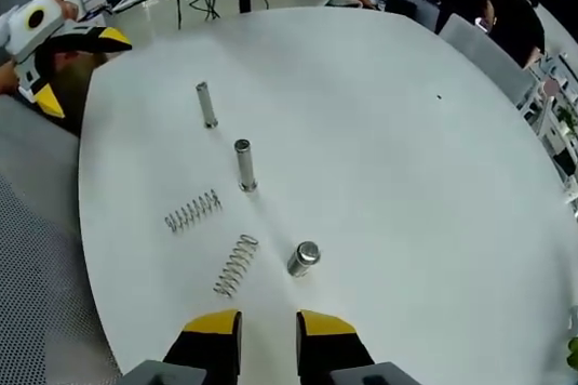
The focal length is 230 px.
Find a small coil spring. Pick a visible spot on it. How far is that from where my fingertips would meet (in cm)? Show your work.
Where the fingertips would meet: at (268, 317), depth ≈ 12.5 cm
Small coil spring: at (242, 255), depth ≈ 18.5 cm
Ahead = object depth − fingertip depth = 18.5 − 12.5 = 6.0 cm
Right of the fingertips ≈ -2.0 cm
Down from the fingertips ≈ -2.7 cm
Straight-line distance = √(ahead² + right² + down²) = √(6.0² + (-2.0)² + (-2.7)²) = 6.9 cm
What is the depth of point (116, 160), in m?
0.234
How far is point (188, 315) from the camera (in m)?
0.165
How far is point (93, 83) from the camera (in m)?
0.336
